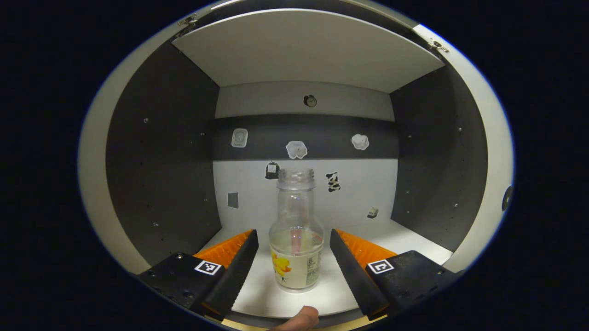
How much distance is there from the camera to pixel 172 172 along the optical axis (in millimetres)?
172

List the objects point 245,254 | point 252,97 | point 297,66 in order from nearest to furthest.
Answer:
point 245,254 < point 297,66 < point 252,97

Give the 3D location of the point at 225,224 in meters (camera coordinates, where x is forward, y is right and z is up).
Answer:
(0.322, -0.175, -0.163)

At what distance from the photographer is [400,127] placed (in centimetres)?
30.4

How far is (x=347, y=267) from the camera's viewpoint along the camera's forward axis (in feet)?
0.299

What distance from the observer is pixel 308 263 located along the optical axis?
12.3cm

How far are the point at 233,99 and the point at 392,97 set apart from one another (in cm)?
44.1

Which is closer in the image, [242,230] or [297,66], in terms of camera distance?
[297,66]

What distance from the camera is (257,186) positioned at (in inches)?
12.54

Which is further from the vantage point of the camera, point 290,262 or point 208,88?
point 208,88

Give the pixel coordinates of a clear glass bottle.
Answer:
(296, 250)

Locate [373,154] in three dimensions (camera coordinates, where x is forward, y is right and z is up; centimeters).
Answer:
(32.5, 19.6, 3.8)

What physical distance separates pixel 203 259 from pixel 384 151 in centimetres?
41.3

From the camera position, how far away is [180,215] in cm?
17.6

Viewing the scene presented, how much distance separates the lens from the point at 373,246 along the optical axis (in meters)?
0.103

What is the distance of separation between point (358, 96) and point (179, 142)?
420 mm

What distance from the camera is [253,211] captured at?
1.054 ft

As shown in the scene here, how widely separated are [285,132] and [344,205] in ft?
0.787
